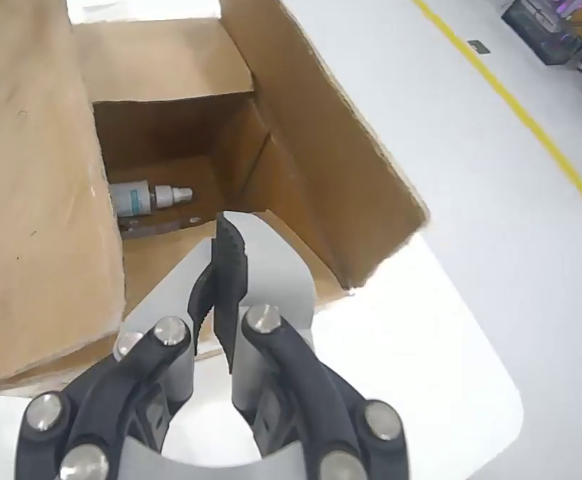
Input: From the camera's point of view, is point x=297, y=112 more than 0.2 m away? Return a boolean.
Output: true
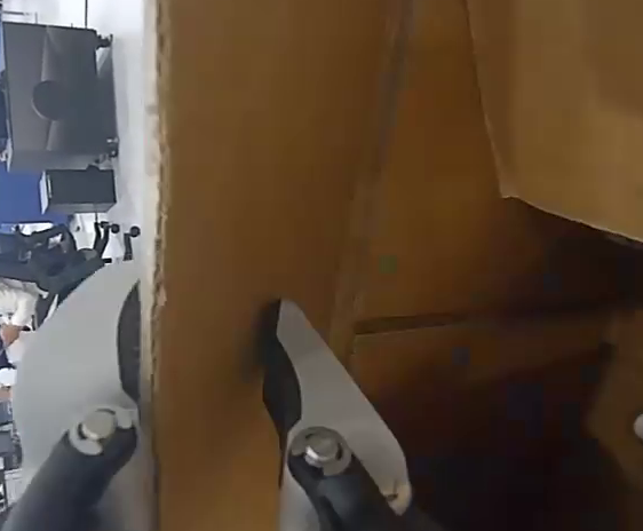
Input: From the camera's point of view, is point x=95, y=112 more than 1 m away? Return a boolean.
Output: true
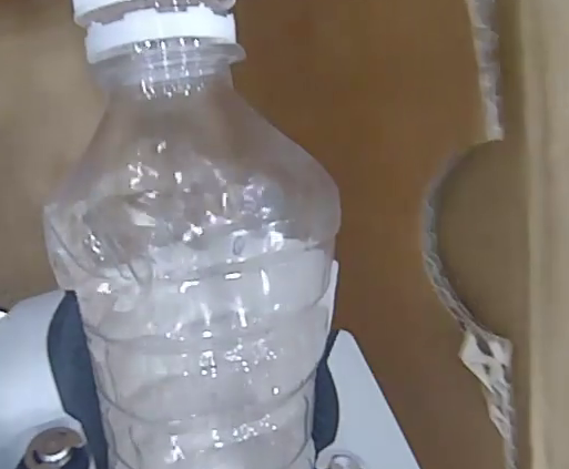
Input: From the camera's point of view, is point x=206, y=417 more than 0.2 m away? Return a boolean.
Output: false
